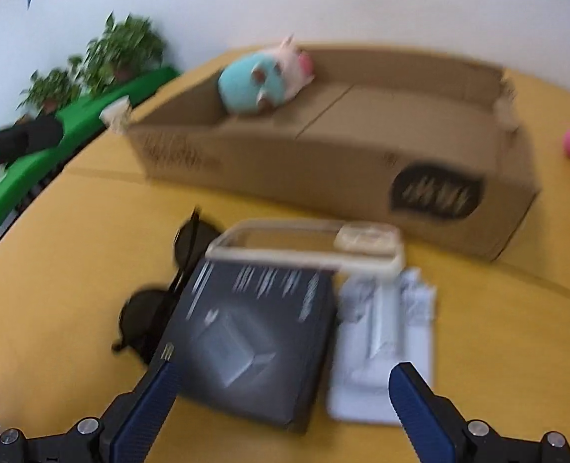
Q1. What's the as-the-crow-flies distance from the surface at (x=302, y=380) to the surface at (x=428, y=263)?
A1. Roughly 147 millimeters

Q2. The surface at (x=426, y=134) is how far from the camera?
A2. Roughly 353 millimeters

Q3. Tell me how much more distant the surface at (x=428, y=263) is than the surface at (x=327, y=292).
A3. Roughly 48 millimeters

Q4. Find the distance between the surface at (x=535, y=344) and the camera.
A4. Roughly 160 millimeters

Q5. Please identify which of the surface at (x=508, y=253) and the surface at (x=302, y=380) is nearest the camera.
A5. The surface at (x=302, y=380)

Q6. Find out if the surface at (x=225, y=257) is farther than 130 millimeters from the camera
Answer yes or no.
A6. Yes

